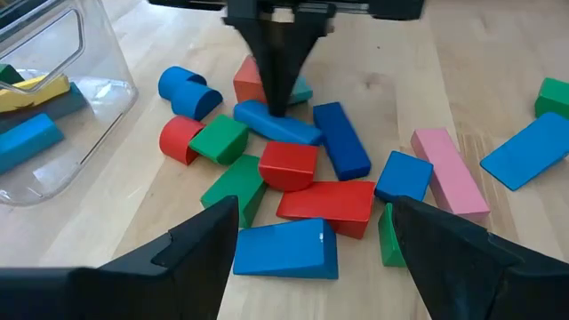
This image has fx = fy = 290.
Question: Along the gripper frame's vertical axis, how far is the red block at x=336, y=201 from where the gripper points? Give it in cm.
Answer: The gripper's vertical error to the red block at x=336, y=201, expressed in its own frame, is 3.0 centimetres down.

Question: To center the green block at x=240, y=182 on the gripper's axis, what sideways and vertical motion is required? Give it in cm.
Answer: Move the gripper 4.2 centimetres left and 2.5 centimetres down.

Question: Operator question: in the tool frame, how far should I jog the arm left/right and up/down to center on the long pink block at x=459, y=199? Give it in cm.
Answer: You'd move 10.1 centimetres right and 3.0 centimetres down.

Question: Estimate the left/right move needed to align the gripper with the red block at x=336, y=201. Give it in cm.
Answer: My estimate is 2.1 centimetres right.

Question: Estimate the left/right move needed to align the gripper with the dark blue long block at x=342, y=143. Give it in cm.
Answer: My estimate is 3.2 centimetres right.

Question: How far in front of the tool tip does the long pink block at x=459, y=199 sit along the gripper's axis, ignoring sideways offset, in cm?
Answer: Approx. 7.0 centimetres.

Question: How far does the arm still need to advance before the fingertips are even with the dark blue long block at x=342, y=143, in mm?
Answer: Estimated 117 millimetres.

